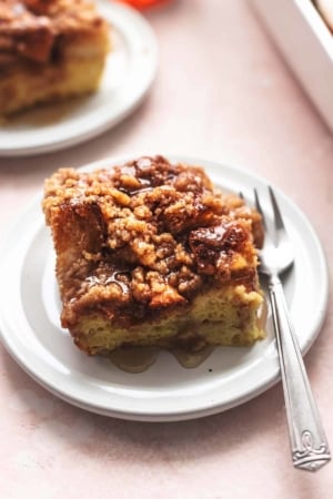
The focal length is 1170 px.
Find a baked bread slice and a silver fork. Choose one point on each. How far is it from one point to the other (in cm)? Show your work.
Baked bread slice: pixel (152, 258), depth ≈ 61.4 cm
Silver fork: pixel (290, 349), depth ≈ 60.6 cm
Difference across the image ≈ 8.6 cm
Depth difference = 61.4 - 60.6 = 0.8 cm
Total distance = √(difference across the image² + depth difference²) = √(8.6² + 0.8²) = 8.6 cm
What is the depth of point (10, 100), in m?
0.79
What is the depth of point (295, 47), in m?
0.77
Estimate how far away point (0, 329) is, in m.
0.64
